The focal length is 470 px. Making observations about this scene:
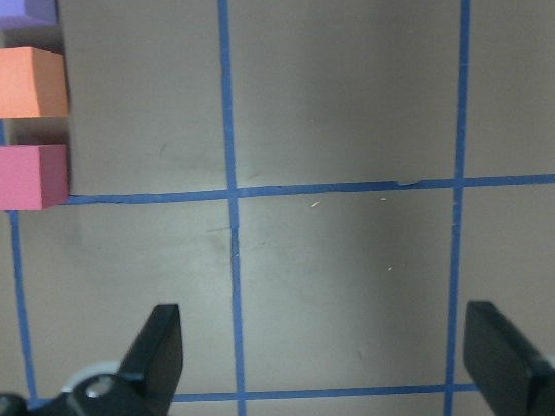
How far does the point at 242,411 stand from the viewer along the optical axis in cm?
55.9

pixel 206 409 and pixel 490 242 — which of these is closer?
pixel 490 242

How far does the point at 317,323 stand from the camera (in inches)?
21.03

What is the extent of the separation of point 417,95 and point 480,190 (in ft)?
0.40

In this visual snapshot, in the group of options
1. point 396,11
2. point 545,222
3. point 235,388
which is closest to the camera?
point 396,11

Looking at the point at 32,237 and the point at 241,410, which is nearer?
the point at 32,237

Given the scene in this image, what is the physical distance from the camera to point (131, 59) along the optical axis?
478 mm

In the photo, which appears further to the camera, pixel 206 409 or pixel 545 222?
pixel 206 409

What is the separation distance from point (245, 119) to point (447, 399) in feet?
1.30

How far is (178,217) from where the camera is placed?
511 millimetres

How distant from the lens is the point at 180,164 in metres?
0.50

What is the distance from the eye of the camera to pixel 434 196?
0.50 meters

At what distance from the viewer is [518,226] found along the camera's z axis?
0.51 m

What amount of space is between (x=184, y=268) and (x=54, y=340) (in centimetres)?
17.4

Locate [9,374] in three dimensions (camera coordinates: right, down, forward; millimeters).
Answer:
(-308, 191, 553)

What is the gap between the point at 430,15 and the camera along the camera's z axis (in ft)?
1.52

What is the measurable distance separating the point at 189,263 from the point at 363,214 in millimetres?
197

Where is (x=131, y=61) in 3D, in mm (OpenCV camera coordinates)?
(-147, -149, 478)

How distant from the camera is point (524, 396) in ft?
0.35

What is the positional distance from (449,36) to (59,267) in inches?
18.83

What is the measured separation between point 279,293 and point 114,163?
0.741 feet

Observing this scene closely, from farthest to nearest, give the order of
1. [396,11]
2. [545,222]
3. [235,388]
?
[235,388] > [545,222] > [396,11]

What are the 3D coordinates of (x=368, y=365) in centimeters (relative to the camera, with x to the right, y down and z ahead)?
(10.4, 18.0, 54.3)
